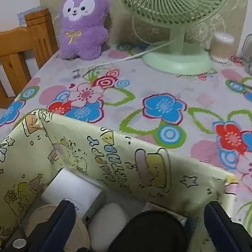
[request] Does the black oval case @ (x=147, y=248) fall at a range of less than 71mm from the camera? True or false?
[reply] False.
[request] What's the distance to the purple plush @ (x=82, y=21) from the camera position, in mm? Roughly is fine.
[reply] 417mm.
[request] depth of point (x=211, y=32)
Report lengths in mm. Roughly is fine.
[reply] 477mm.
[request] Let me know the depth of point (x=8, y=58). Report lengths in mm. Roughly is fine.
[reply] 570mm.
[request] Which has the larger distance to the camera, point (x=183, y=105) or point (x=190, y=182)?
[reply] Point (x=183, y=105).
